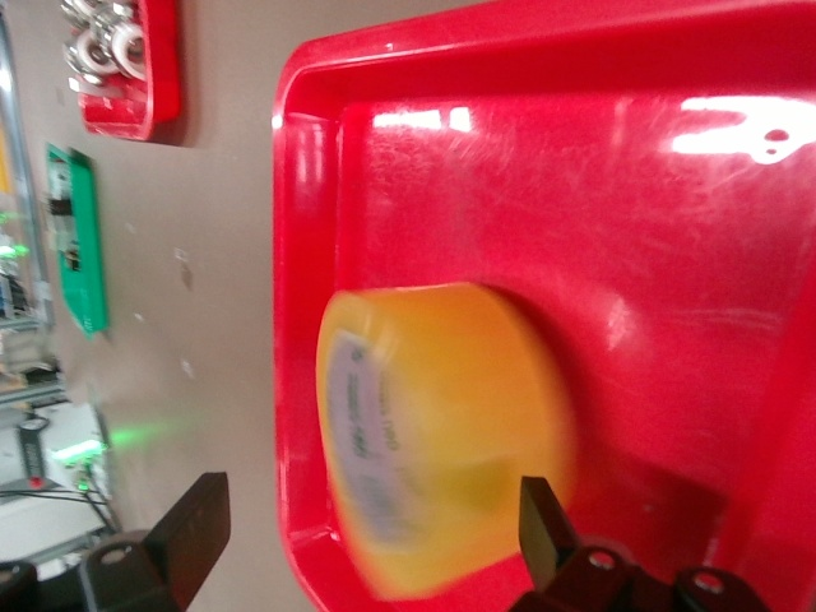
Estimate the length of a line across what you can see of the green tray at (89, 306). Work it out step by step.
Real span ≈ 33.7 cm
Edges: (69, 152), (88, 336)
Span in the image = √((88 − 69)² + (336 − 152)²) = 185 px
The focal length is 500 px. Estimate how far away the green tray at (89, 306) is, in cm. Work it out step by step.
Distance from the camera = focal length × real span ÷ span in the image = 500 × 33.7 ÷ 185 = 91.1 cm
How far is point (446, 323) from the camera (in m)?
0.163
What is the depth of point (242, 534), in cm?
50.0
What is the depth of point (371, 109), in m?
0.246
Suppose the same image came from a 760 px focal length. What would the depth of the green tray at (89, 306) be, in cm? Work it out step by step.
Distance from the camera = focal length × real span ÷ span in the image = 760 × 33.7 ÷ 185 = 138.4 cm
